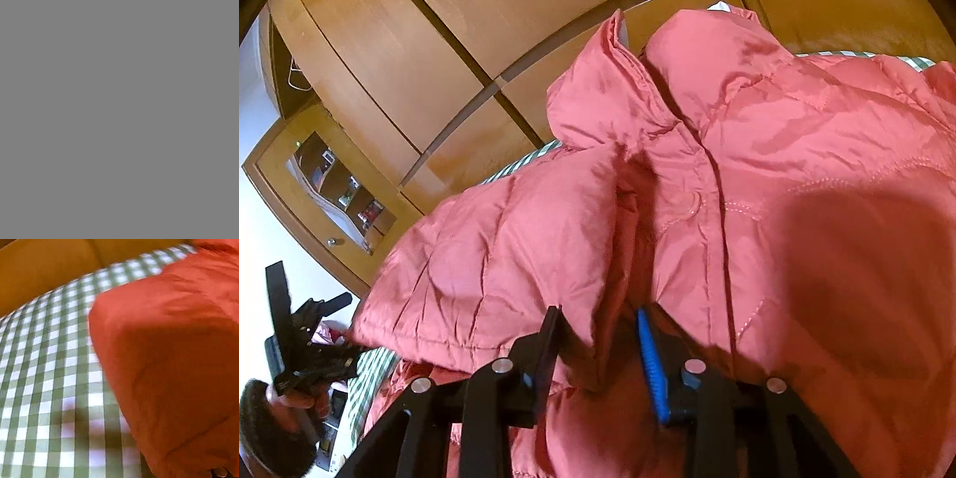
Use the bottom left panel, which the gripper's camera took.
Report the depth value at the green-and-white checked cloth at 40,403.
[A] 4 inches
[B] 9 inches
[B]
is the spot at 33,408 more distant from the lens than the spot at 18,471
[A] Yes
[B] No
[A]
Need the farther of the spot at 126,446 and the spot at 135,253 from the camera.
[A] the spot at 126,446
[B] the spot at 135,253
[B]
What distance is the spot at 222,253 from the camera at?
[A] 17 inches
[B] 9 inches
[B]
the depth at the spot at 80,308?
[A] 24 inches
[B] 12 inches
[B]
